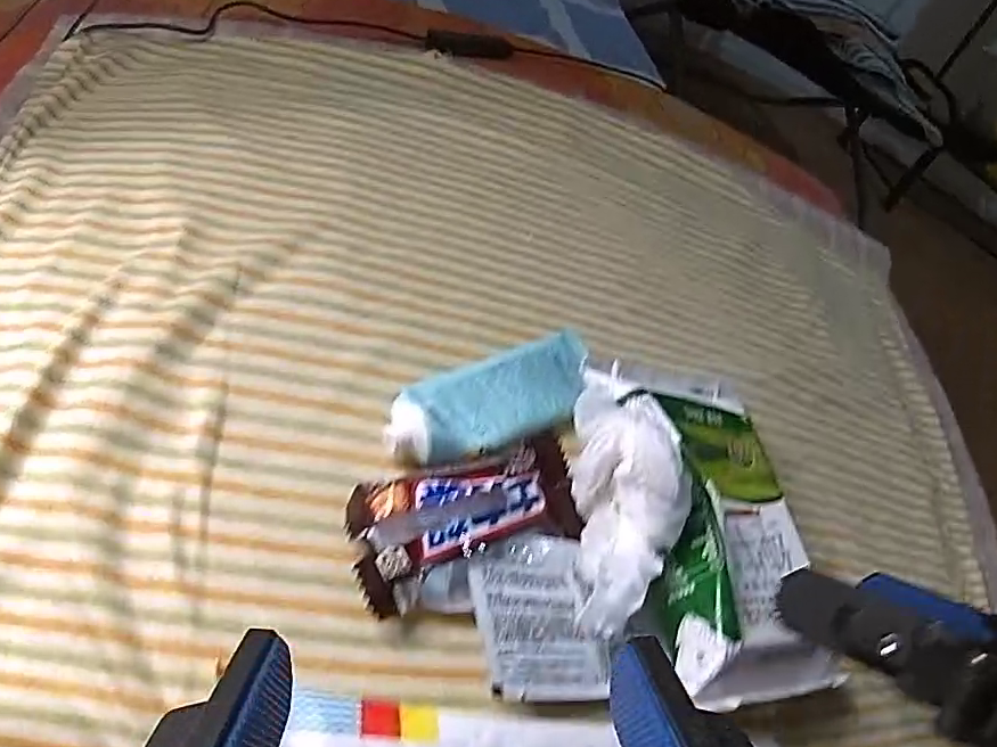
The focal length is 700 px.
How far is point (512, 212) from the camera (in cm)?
34.0
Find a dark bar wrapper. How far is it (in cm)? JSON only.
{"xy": [529, 477], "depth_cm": 24.8}
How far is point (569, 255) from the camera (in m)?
0.337
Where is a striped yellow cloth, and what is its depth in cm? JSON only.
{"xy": [212, 252], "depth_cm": 26.6}
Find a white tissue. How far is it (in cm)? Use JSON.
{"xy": [629, 483], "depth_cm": 22.8}
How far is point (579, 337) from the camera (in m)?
0.309
